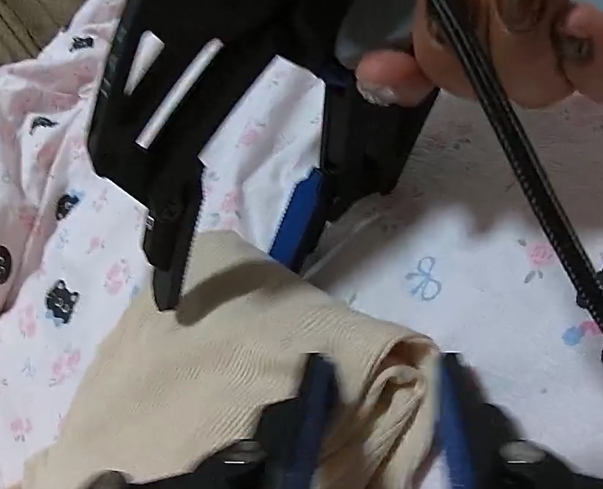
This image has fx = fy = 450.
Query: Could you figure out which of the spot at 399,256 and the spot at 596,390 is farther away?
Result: spot at 399,256
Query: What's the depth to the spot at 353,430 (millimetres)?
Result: 110
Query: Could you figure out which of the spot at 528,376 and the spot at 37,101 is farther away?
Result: spot at 37,101
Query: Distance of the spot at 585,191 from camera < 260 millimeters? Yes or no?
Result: yes
